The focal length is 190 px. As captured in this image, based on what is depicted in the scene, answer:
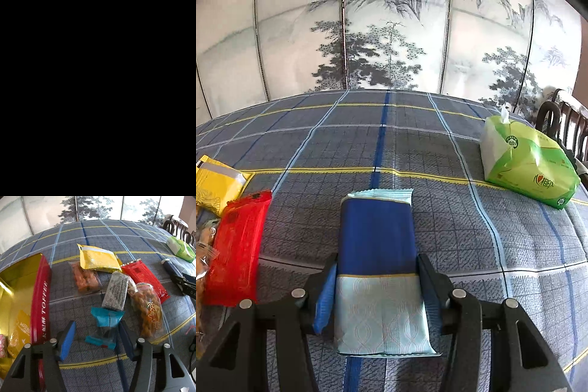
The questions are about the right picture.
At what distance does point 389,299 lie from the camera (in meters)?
0.091

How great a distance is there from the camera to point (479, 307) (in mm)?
62

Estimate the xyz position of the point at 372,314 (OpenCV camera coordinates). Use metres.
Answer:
(-0.010, 0.064, 0.085)

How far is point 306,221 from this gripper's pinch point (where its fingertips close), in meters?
0.069

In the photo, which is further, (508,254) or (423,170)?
(423,170)

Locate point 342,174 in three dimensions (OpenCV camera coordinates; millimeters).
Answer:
(-50, -22, 183)

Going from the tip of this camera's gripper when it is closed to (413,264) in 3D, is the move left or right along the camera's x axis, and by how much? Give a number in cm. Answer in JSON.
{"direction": "right", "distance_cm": 2.2}

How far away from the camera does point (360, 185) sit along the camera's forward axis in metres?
0.173

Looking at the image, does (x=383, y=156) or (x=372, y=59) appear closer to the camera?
(x=383, y=156)

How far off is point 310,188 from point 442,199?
127mm

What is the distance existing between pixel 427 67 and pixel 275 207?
952 mm

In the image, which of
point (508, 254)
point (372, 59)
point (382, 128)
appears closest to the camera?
point (508, 254)

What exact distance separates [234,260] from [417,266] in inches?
5.30

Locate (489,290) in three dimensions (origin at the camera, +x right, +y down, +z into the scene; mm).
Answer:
(72, 66, 108)

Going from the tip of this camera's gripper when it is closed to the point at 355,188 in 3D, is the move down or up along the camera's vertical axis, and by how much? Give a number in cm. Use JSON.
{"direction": "up", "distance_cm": 5.2}

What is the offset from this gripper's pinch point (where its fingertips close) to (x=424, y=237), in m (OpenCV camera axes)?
(0.034, -0.014, 0.011)

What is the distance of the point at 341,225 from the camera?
0.120 meters

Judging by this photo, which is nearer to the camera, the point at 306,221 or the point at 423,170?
the point at 306,221

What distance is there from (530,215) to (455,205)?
9.6cm

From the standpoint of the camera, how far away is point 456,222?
0.149m

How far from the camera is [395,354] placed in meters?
0.070

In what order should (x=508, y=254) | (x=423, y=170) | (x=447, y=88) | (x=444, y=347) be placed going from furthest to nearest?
(x=447, y=88)
(x=423, y=170)
(x=508, y=254)
(x=444, y=347)

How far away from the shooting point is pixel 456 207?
0.161 metres

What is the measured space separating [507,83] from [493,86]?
9.7 cm

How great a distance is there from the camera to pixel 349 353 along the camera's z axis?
0.224ft

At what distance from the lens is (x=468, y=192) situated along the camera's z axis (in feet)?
0.581

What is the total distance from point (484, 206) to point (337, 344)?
0.166m
